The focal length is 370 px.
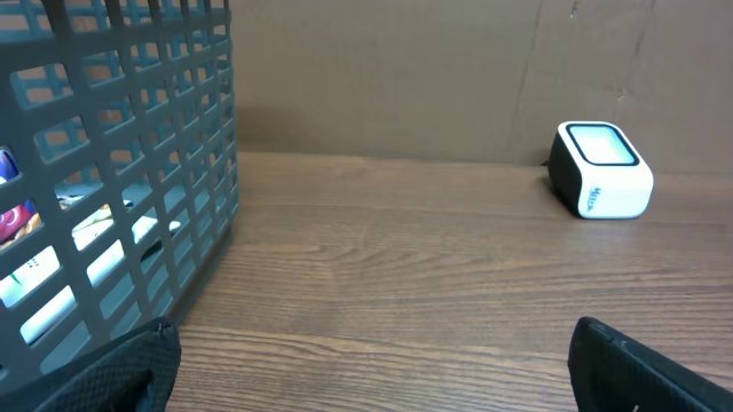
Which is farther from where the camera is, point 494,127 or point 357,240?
point 494,127

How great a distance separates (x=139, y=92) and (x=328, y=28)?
40.2 cm

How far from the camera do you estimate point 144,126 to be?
0.20 metres

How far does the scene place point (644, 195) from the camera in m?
0.45

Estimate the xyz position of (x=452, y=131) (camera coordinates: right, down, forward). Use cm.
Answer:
(13.6, -12.3, 59.8)

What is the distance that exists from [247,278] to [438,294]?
0.18m

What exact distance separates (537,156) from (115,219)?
58.9cm

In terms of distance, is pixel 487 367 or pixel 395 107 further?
pixel 395 107

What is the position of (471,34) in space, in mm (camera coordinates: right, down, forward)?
(146, -245, 525)

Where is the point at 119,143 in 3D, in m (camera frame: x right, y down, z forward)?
(-0.124, -0.032, 0.184)

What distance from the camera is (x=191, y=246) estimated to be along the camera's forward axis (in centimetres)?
28.7

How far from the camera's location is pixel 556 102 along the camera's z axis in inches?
22.09

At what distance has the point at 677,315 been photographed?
13.01 inches

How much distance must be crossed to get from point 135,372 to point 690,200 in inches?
26.39

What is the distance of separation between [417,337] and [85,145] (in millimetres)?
257

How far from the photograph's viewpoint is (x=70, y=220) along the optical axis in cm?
15.8

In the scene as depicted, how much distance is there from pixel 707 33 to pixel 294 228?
60.6 centimetres

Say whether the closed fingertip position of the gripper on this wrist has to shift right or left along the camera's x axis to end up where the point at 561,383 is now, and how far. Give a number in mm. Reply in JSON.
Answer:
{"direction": "right", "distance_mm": 143}

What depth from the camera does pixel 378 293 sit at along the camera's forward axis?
1.146 feet

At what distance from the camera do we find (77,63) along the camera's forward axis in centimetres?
15.1

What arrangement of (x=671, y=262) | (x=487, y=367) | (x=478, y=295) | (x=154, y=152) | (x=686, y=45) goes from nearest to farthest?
(x=154, y=152), (x=487, y=367), (x=478, y=295), (x=671, y=262), (x=686, y=45)

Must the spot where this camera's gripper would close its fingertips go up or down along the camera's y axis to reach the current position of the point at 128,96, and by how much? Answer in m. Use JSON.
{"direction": "up", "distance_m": 0.090}

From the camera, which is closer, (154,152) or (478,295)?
(154,152)

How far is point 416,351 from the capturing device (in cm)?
29.3

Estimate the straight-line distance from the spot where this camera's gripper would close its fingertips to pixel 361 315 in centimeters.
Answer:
23.8

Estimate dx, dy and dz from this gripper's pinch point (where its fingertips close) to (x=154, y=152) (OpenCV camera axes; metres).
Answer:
(-0.125, -0.066, 0.123)

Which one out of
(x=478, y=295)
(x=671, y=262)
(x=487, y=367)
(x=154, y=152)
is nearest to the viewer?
(x=154, y=152)
